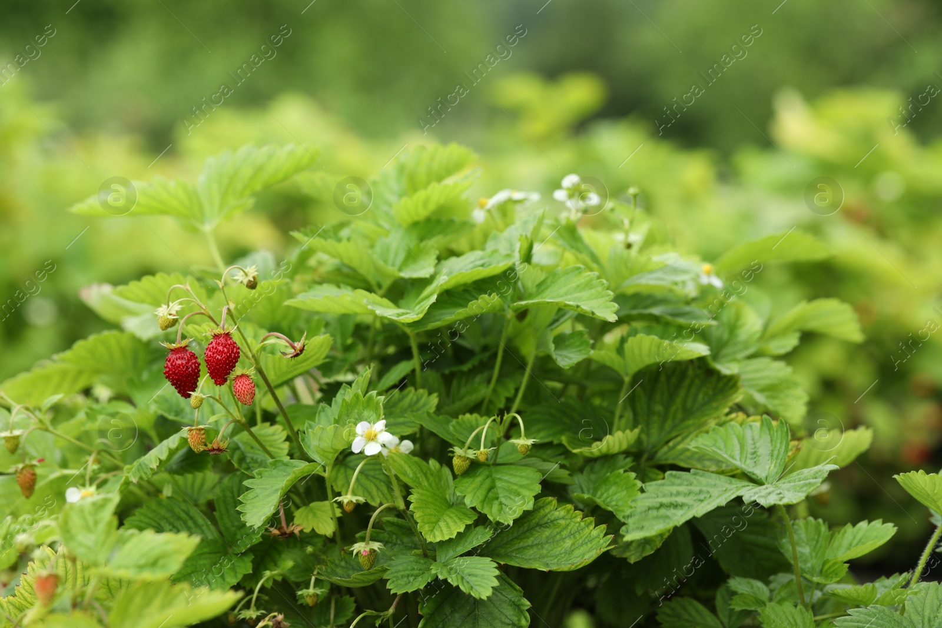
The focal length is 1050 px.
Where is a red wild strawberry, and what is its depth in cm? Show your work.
Position in the image: (182, 368)
Endpoints: (176, 343), (188, 398)
Size in pixels = sqrt((188 - 176)**2 + (398 - 343)**2) = 56 px
Physical size ~ 1.8 cm
Depth = focal length * physical size / size in pixels = 1050 * 1.8 / 56 = 33.8 cm
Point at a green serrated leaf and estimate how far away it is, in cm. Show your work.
Position in the image: (549, 538)
Endpoints: (484, 546), (610, 536)
Size in pixels = sqrt((610 - 484)**2 + (546 - 536)**2) = 126 px
Physical size ~ 4.0 cm
Depth = focal length * physical size / size in pixels = 1050 * 4.0 / 126 = 33.3 cm
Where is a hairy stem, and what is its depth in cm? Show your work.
Position in the image: (793, 554)
Endpoints: (780, 504), (805, 607)
Size in pixels = sqrt((805 - 780)**2 + (607 - 504)**2) = 106 px
Physical size ~ 3.4 cm
Depth = focal length * physical size / size in pixels = 1050 * 3.4 / 106 = 33.7 cm
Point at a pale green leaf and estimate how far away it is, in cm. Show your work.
Position in the image: (678, 501)
Endpoints: (622, 527), (753, 484)
Size in pixels = sqrt((753 - 622)**2 + (527 - 484)**2) = 138 px
Physical size ~ 4.3 cm
Depth = focal length * physical size / size in pixels = 1050 * 4.3 / 138 = 32.7 cm
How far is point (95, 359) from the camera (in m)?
0.398
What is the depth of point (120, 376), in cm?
41.4
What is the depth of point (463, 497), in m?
0.343
